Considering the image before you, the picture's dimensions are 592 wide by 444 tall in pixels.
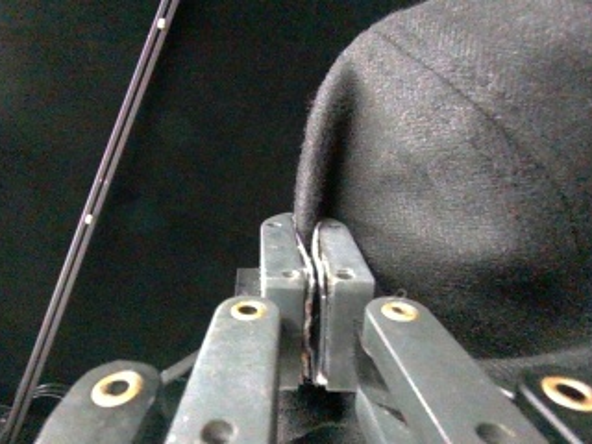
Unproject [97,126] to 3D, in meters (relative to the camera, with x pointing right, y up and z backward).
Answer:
(-0.502, 0.241, -0.977)

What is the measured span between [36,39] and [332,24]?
749 mm

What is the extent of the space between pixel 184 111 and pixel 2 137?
0.44m

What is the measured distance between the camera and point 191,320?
48.41 inches

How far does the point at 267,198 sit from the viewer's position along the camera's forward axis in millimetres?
1200

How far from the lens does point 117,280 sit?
3.648 ft

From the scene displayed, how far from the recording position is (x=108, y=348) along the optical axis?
1.17m

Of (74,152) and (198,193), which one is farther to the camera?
(198,193)

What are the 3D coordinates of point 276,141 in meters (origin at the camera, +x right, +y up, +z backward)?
(-0.058, 0.232, -1.160)

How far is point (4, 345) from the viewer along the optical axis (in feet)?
3.45

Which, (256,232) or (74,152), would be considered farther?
(256,232)

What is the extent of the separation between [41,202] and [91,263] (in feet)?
0.68

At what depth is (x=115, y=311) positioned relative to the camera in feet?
3.74

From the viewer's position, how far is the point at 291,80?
112.5 centimetres

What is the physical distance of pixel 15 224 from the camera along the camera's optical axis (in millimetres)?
976

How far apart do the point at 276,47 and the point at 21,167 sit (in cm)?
72.7

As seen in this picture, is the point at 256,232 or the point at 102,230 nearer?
the point at 102,230
